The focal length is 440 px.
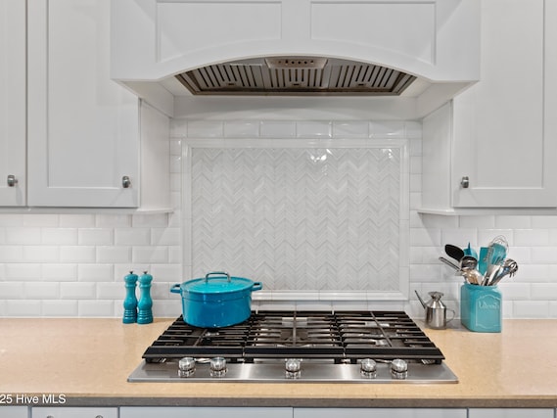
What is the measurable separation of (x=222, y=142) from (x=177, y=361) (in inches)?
39.2

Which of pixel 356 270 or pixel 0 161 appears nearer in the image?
pixel 0 161

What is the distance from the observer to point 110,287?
2037 millimetres

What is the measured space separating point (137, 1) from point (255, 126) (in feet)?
2.50

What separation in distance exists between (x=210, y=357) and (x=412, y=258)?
41.3 inches

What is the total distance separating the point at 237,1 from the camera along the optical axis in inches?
54.4

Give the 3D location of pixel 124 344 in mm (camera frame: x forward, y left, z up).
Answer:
(1684, 587, -517)

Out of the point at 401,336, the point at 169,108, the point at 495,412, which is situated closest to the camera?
the point at 495,412

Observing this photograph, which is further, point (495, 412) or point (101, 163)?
point (101, 163)

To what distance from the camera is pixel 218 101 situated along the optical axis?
202 cm

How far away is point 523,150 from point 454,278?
681mm

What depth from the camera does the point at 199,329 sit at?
1.76m

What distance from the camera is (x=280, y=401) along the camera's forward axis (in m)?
1.26

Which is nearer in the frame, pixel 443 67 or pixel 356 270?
pixel 443 67

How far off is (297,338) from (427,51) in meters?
1.10

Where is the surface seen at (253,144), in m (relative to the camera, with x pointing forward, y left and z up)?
(2.02, 0.12, 0.30)

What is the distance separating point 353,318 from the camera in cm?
187

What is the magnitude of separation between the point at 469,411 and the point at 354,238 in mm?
918

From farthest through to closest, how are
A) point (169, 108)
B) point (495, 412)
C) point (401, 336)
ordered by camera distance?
point (169, 108) → point (401, 336) → point (495, 412)

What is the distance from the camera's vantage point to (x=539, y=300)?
198cm

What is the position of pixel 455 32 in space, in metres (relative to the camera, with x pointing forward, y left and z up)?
(1.37, -0.56, 0.56)

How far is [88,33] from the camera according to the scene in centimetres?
164

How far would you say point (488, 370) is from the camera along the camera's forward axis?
1.40 meters
